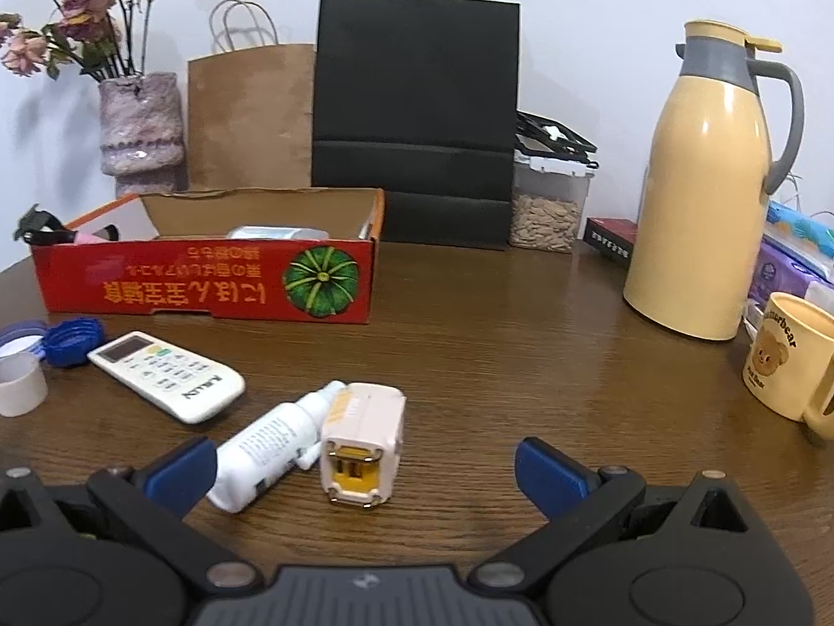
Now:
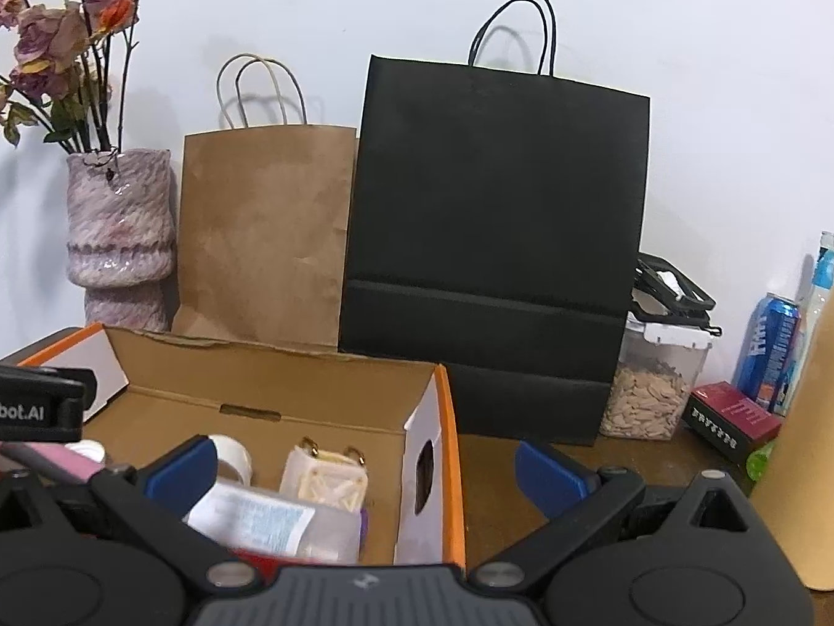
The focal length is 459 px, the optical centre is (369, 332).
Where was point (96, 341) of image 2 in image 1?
[132, 206]
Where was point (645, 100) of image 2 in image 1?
[517, 6]
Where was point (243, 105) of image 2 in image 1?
[230, 36]
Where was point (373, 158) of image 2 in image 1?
[326, 60]
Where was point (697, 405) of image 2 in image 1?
[595, 229]
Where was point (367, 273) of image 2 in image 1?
[327, 135]
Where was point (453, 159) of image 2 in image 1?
[380, 56]
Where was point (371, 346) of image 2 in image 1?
[334, 184]
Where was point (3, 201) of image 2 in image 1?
[27, 130]
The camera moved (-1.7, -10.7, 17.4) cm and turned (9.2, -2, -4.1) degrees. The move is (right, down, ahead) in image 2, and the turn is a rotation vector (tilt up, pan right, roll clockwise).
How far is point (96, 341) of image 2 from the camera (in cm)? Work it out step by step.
Same point in image 1: (132, 206)
Lens distortion: too large to triangulate
Depth by eye ~ 37.4 cm
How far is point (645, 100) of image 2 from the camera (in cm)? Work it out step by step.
Same point in image 1: (517, 6)
Lens distortion: too large to triangulate
Depth by eye ~ 29.8 cm
